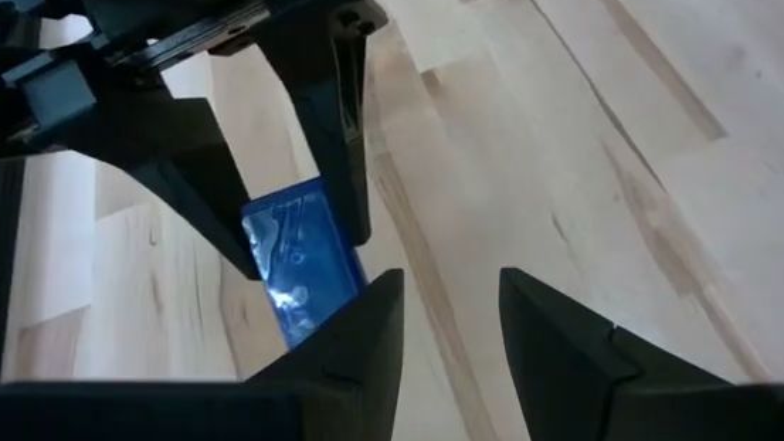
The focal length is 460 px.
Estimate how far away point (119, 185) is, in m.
0.288
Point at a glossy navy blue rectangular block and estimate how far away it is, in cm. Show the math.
Location: (305, 257)
Edges: (263, 278), (347, 244)
Apparent size = √((347 − 263)² + (278 − 244)²) = 91 px
True size ≈ 3.1 cm
Depth = focal length × true size / apparent size = 460 × 3.1 / 91 = 15.7 cm
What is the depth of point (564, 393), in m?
0.071
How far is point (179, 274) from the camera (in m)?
0.253
